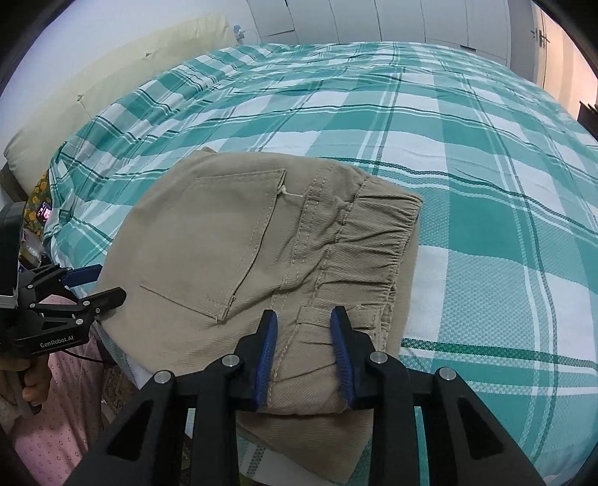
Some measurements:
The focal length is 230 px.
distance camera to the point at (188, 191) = 20 centimetres
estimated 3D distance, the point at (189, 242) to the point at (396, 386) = 17 centimetres
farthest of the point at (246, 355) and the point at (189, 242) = the point at (189, 242)
